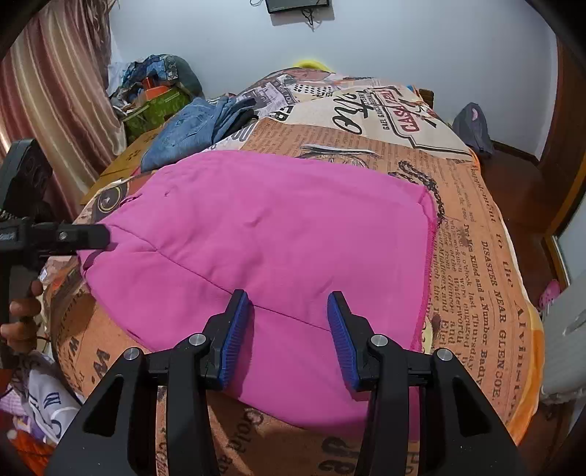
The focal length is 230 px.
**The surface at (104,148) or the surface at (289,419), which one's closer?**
The surface at (289,419)

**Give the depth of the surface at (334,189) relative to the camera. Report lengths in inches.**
Approx. 7.6 in

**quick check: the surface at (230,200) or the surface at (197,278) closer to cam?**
The surface at (197,278)

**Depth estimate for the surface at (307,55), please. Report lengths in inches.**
Approx. 44.6 in

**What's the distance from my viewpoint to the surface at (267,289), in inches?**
Approx. 5.2 in

